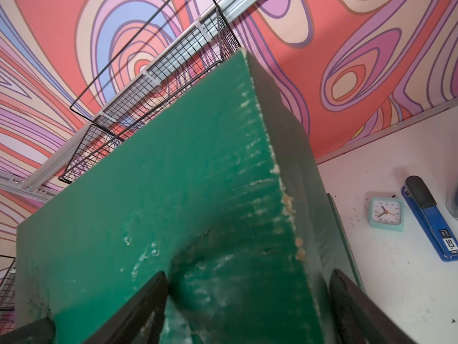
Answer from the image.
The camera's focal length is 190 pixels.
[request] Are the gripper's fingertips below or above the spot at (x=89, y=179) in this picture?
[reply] below
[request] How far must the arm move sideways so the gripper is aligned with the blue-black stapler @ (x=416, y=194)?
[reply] right by 330 mm
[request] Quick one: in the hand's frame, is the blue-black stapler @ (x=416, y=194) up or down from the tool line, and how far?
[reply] down by 121 mm
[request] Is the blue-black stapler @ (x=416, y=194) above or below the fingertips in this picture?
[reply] above
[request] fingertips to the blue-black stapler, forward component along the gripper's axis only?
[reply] 265 mm
